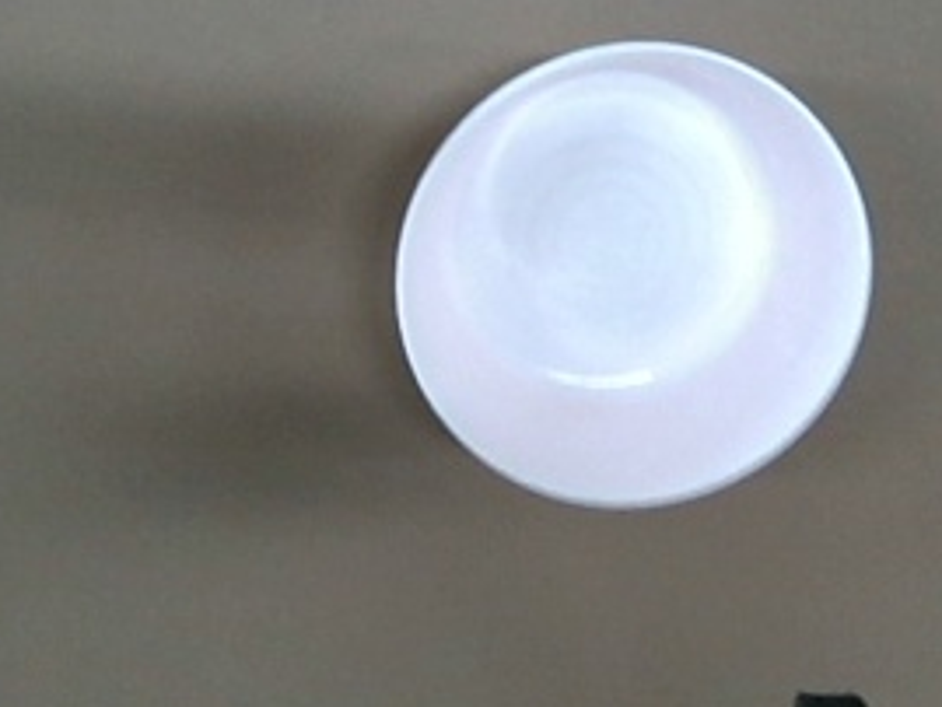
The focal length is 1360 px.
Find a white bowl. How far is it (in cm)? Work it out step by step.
Position in the image: (632, 260)
Opposite edges: (397, 274), (870, 274)
Size in the image = 870 - 397 = 473 px
True size ≈ 12.9 cm
Distance = focal length * true size / size in the image = 1360 * 12.9 / 473 = 37.1 cm
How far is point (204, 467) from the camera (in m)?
0.390
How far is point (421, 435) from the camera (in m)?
0.393
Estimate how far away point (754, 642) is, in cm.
41.7
